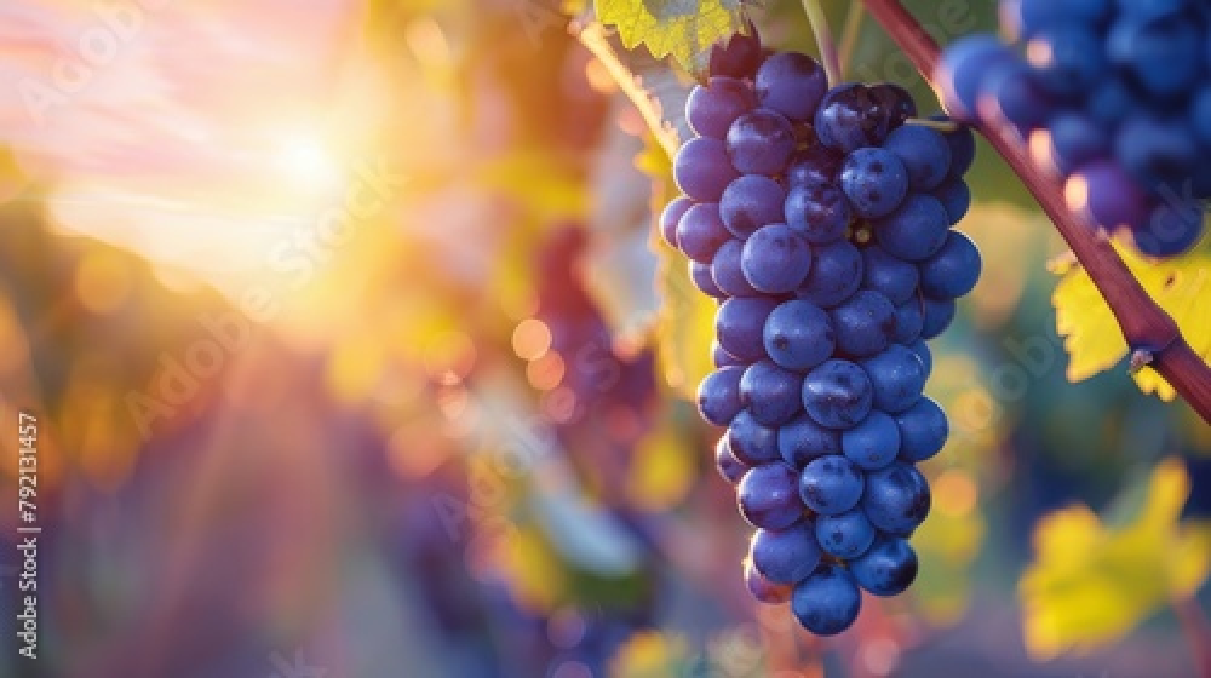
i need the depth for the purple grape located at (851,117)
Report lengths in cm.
43.2

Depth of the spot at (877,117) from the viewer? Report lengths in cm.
43.3

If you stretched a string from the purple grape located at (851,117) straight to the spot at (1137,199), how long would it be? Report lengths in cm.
9.6

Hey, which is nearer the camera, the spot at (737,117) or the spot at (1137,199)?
spot at (1137,199)

